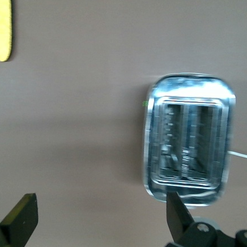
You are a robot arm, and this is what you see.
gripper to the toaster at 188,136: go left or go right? Right
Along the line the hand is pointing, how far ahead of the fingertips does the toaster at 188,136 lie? 25.5 centimetres
